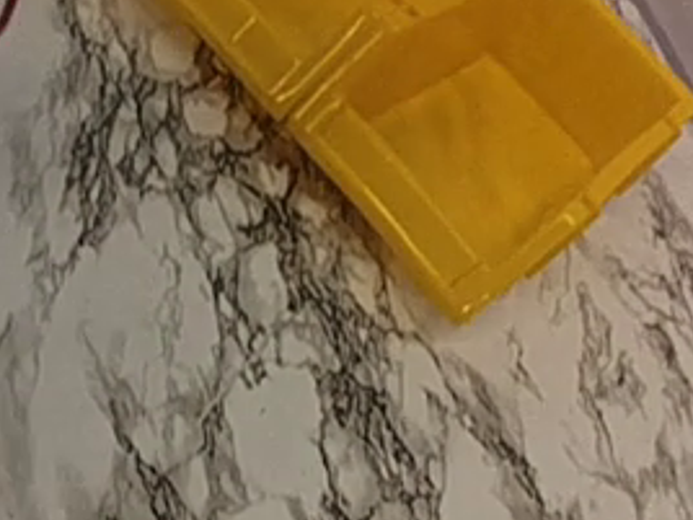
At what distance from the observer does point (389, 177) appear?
38.7 centimetres

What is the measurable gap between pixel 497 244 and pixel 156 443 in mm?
199

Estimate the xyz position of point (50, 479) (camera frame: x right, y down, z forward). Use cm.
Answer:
(-10.8, 8.3, 31.2)

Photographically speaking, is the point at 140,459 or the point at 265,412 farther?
the point at 265,412

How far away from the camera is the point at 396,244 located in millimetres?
387

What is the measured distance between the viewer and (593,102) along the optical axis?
1.564ft

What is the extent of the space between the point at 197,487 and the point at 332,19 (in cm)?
26.9

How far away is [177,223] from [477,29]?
0.634 ft

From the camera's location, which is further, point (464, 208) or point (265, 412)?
point (464, 208)

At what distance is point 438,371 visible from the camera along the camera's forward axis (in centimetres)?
39.7

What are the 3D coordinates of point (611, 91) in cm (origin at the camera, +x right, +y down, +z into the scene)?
(14.5, -8.9, 46.5)

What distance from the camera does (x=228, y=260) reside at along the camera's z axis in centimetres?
38.6

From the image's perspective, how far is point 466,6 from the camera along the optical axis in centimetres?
42.0

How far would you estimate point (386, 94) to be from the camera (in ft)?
1.446

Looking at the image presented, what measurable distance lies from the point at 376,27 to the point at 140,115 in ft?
0.388

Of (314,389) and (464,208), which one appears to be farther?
(464,208)

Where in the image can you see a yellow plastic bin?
[565,184]

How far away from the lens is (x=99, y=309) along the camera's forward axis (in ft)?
1.158
